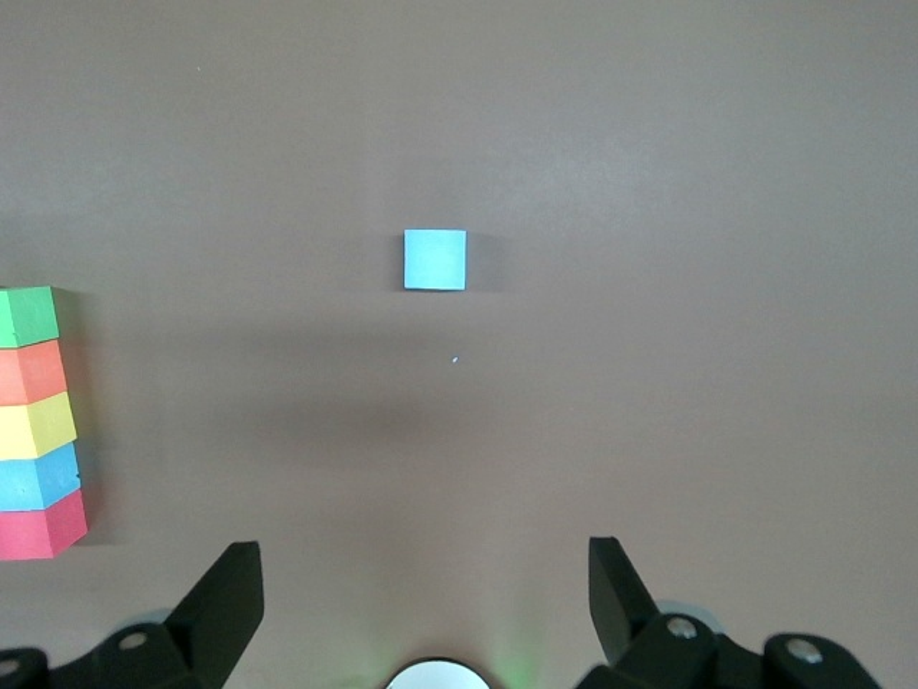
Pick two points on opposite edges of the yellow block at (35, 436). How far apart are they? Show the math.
Real span ≈ 5.6 cm
Edge pixels: (29, 406), (40, 455)
Apparent span = √((40 − 29)² + (455 − 406)²) = 50 px
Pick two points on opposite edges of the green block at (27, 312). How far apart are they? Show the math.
Real span ≈ 6.0 cm
Edge pixels: (27, 288), (29, 344)
Apparent span = √((29 − 27)² + (344 − 288)²) = 56 px
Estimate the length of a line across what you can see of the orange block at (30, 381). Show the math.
Real span ≈ 6.0 cm
Edge pixels: (25, 348), (34, 401)
Apparent span = √((34 − 25)² + (401 − 348)²) = 54 px
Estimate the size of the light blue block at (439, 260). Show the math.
Real span ≈ 6.0 cm
Edge pixels: (405, 260), (465, 260)
Apparent span = 465 − 405 = 60 px
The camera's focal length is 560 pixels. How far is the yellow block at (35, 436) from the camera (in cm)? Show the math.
Depth = focal length × real span ÷ apparent span = 560 × 5.6 ÷ 50 = 62.7 cm
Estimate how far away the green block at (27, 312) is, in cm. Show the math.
Depth = focal length × real span ÷ apparent span = 560 × 6.0 ÷ 56 = 60.0 cm
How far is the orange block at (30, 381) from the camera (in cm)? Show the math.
Depth = focal length × real span ÷ apparent span = 560 × 6.0 ÷ 54 = 62.2 cm
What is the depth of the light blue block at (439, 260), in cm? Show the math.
Depth = focal length × real span ÷ apparent span = 560 × 6.0 ÷ 60 = 56.0 cm
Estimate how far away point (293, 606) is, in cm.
69.6
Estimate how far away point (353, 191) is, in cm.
60.1
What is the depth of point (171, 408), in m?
0.651
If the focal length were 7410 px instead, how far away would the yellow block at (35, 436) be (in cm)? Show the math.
Depth = focal length × real span ÷ apparent span = 7410 × 5.6 ÷ 50 = 829.9 cm
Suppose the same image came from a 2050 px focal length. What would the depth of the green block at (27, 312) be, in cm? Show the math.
Depth = focal length × real span ÷ apparent span = 2050 × 6.0 ÷ 56 = 219.6 cm
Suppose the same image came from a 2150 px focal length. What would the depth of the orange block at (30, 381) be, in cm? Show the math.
Depth = focal length × real span ÷ apparent span = 2150 × 6.0 ÷ 54 = 238.9 cm
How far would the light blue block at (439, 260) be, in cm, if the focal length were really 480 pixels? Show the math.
Depth = focal length × real span ÷ apparent span = 480 × 6.0 ÷ 60 = 48.0 cm
